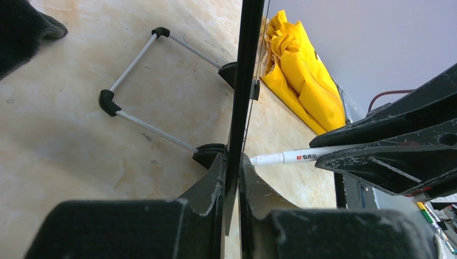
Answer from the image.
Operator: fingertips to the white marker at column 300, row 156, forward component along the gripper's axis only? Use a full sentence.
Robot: Measured along the approach axis, the fingertips are short of the white marker at column 300, row 156 by 17 mm.
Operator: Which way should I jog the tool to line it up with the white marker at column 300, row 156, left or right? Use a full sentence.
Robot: Relative to my fingers, the white marker at column 300, row 156 is on my right.
